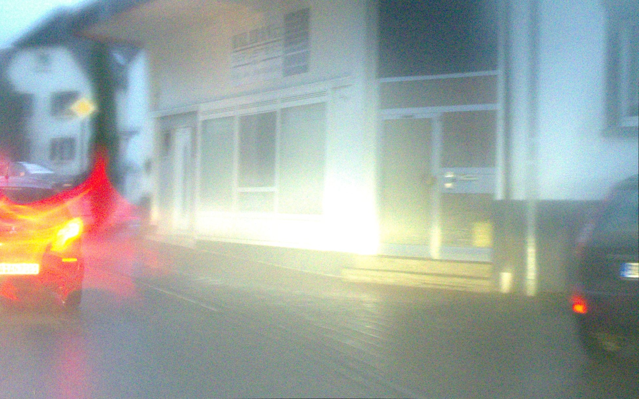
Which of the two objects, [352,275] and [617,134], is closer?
[617,134]

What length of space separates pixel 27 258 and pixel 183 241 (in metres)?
10.5

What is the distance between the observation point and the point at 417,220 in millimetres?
15852

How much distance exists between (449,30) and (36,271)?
6.46m

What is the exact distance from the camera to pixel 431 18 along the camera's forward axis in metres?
15.3

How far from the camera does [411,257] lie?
1535 cm

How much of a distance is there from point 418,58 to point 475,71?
3.02ft

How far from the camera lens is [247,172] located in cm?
1938

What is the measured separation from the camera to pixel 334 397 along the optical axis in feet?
26.6

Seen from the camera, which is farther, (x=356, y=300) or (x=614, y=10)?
(x=356, y=300)

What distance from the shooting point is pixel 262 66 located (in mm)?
19511

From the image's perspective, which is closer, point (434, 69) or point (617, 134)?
point (617, 134)

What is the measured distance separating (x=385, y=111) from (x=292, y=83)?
3116 millimetres

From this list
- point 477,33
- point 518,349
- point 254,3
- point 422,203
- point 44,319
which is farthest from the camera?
point 254,3

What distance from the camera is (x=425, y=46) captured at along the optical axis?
15.4 meters

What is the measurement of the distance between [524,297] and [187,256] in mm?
8075

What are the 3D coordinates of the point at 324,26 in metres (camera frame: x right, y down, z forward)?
(0.11, -2.57, 17.48)

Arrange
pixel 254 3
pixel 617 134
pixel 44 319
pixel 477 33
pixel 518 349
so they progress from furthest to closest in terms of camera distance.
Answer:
1. pixel 254 3
2. pixel 477 33
3. pixel 617 134
4. pixel 44 319
5. pixel 518 349

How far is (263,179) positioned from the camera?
1891cm

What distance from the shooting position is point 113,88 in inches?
1005

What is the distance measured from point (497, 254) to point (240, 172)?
612 cm

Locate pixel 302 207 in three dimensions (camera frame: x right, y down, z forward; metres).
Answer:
(-0.23, 0.18, 17.47)

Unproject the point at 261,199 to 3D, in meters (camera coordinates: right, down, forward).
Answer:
(-0.93, 0.08, 19.00)
